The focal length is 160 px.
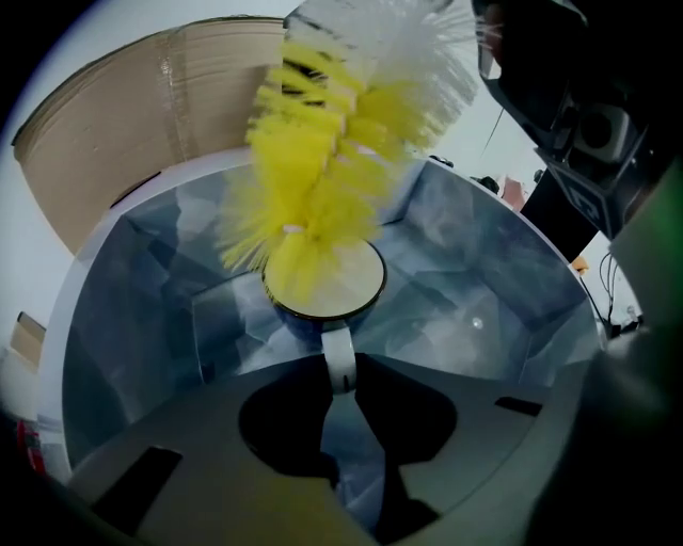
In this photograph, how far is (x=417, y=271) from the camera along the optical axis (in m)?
0.234

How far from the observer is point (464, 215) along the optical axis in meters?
0.223

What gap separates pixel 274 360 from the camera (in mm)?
141

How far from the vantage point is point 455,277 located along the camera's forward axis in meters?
0.232

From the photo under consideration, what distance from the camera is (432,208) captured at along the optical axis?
0.268 meters

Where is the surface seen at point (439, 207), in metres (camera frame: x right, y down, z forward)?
(0.176, -0.122, 0.257)

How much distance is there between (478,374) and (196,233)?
34.5 centimetres

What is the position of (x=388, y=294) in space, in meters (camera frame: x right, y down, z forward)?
(0.059, 0.027, 0.202)

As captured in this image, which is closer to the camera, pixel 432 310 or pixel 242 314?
pixel 242 314

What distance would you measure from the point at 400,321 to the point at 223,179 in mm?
232

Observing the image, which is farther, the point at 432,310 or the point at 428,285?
the point at 428,285

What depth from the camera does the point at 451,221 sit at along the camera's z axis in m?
0.246

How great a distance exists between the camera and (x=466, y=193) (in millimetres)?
206

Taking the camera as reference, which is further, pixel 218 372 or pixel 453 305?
pixel 453 305

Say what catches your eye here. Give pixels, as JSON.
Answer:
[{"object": "sink", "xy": [140, 319]}, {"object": "cup", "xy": [361, 283]}]

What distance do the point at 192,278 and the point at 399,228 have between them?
349 millimetres

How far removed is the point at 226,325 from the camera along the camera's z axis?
15.4 centimetres

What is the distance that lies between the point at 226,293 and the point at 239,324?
4.9 cm
